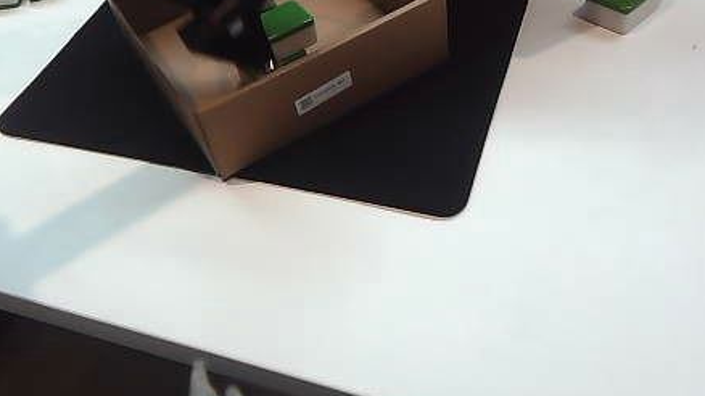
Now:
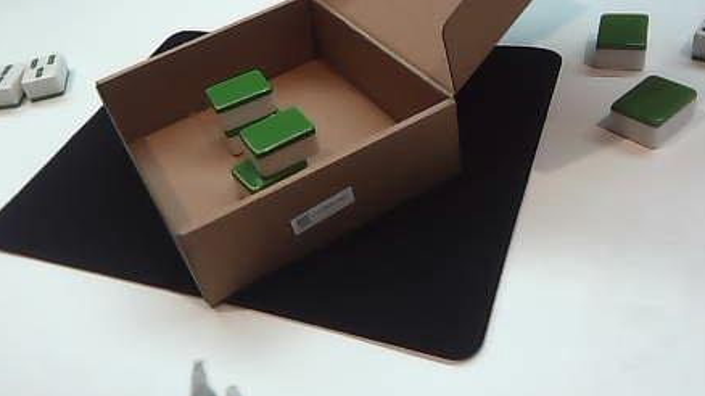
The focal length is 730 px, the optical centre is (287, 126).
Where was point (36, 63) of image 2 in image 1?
out of view
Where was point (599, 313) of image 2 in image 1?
[570, 174]
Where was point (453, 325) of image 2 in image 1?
[441, 188]
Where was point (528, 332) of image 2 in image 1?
[508, 192]
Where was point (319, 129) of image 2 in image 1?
[317, 20]
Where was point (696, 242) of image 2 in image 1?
[657, 113]
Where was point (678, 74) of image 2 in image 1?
out of view
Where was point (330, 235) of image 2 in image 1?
[329, 116]
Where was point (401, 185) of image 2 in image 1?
[394, 70]
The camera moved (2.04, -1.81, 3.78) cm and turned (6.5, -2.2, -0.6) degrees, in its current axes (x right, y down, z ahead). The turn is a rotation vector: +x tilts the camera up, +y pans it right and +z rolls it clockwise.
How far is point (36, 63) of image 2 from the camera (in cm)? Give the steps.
Match in image 1: out of view, so can't triangulate
Estimated depth ~ 69.0 cm
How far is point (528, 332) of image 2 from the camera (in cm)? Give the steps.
Match in image 1: (508, 192)
Lens distortion: small
Corrected for the turn = (508, 192) rotated by (-6.5, 2.2, 0.6) degrees = (542, 281)
Disparity in y = 281 - 332 = -51 px
Pixels from centre = 281 - 126 = 155 px
Depth = (focal length * move down - pixels from centre * move ahead) / disparity = (730 * (-1.81) - 155 * 3.78) / (-51) = (-1321.3 - 585.9) / (-51) = -1907.2 / (-51) = 37.4 cm
